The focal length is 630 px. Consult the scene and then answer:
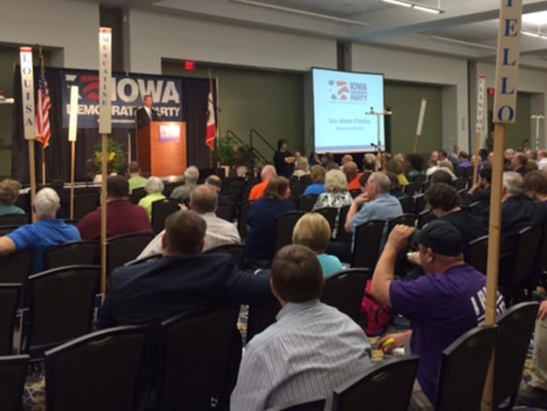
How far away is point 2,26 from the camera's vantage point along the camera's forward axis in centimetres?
1147

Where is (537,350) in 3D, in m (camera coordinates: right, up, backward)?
(1.47, -0.81, -3.49)

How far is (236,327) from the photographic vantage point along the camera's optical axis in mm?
2861

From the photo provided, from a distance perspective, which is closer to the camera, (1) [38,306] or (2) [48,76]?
(1) [38,306]

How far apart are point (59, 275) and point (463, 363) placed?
6.89ft

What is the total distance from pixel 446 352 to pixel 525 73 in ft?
85.7

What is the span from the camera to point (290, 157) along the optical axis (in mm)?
15401

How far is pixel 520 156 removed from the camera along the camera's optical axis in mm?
9118

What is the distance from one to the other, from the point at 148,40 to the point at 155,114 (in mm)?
1694

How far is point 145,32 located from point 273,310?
11433 millimetres

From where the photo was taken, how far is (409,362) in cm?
184

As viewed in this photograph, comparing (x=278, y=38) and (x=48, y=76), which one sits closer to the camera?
(x=48, y=76)

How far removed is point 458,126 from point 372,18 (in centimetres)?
701

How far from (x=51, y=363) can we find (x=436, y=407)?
1.25m

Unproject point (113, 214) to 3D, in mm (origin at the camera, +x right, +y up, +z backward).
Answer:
(-1267, -68, -5069)

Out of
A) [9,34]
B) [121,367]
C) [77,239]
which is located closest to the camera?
[121,367]

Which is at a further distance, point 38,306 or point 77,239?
point 77,239

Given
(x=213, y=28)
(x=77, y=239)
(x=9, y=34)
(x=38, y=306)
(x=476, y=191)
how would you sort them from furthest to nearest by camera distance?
(x=213, y=28), (x=9, y=34), (x=476, y=191), (x=77, y=239), (x=38, y=306)

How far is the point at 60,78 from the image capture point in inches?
471

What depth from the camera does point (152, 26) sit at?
1355 cm

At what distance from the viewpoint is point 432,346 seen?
8.59 feet

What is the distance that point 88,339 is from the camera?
215 cm

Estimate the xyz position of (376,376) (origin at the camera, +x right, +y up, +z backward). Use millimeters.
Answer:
(287, -474, -1754)
